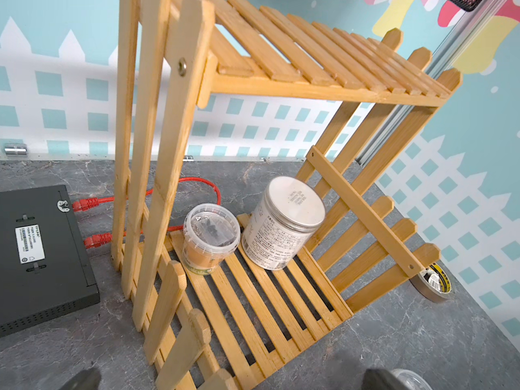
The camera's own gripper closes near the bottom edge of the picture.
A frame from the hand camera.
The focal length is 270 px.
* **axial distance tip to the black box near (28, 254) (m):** 0.188
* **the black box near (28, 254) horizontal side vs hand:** left
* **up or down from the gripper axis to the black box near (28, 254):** down
